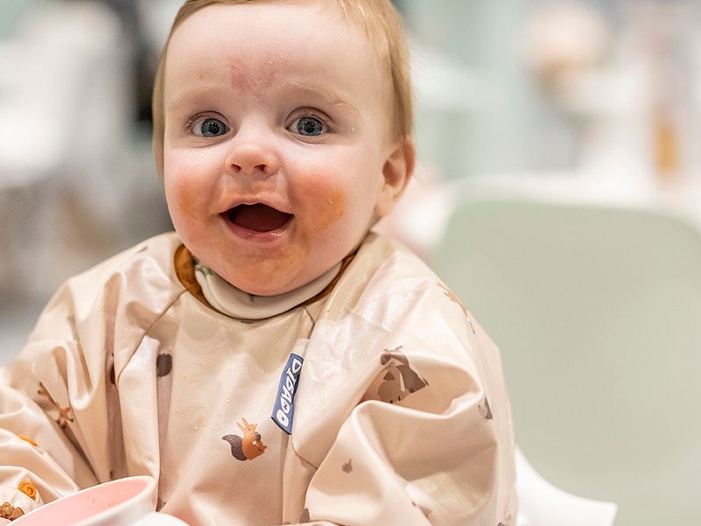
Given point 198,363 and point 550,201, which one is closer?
point 198,363

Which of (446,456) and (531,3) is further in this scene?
(531,3)

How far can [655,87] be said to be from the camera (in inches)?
73.9

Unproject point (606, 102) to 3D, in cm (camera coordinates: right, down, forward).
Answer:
(82, -51, 381)

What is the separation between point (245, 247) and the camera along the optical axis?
612 millimetres

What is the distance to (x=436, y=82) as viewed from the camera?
15.1 feet

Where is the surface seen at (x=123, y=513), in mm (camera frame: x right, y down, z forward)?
(-98, 108, 517)

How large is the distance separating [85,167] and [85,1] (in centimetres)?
69

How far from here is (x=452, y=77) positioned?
5.03 meters

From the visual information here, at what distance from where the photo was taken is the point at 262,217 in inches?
24.8

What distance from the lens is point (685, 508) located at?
1146 millimetres

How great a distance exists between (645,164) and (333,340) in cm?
179

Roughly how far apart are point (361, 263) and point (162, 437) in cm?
14

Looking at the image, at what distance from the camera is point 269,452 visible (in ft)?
2.02

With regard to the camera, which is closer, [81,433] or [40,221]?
[81,433]

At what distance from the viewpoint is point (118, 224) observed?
4.83m

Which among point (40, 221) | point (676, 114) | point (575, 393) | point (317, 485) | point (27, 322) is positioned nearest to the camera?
point (317, 485)

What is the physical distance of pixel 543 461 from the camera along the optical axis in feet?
2.93

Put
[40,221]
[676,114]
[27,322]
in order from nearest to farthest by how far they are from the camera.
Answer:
[676,114] → [27,322] → [40,221]

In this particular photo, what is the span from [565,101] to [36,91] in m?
1.97

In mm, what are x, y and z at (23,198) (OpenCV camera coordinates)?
(-1160, -229, 4273)

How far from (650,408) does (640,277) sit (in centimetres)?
13

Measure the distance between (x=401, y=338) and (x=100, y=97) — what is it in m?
3.67
